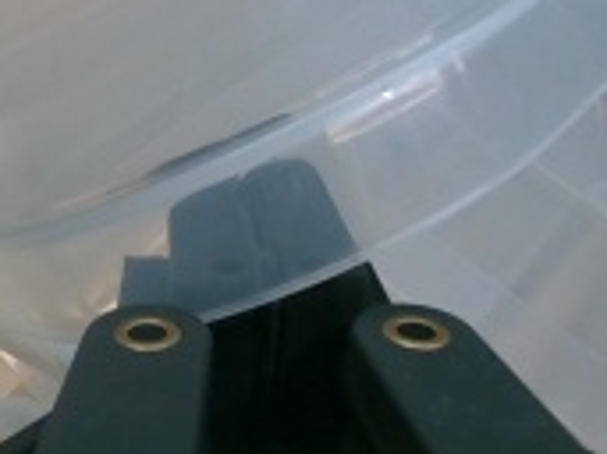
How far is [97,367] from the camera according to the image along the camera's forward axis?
7.1cm

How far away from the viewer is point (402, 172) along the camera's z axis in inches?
3.96

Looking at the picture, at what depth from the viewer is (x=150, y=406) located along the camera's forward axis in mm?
66

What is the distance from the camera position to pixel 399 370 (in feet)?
0.242

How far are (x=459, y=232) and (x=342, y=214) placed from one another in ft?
0.997

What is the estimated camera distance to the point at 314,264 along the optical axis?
9.3 centimetres

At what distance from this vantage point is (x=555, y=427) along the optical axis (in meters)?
0.068

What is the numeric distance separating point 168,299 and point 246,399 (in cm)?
1.5

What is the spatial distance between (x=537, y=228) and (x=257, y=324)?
13.14 inches

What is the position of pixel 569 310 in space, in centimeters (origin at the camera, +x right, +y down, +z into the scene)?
(12.0, 3.8, 37.8)

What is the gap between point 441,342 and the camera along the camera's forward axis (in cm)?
8.0

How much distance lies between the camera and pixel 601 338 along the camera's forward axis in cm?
37.3

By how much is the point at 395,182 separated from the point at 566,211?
0.336 meters

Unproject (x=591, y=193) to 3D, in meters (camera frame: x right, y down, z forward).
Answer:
(0.145, -0.017, 0.426)

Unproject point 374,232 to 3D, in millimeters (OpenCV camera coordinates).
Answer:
(8, 1, 97)

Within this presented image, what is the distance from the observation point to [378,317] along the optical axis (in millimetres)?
82
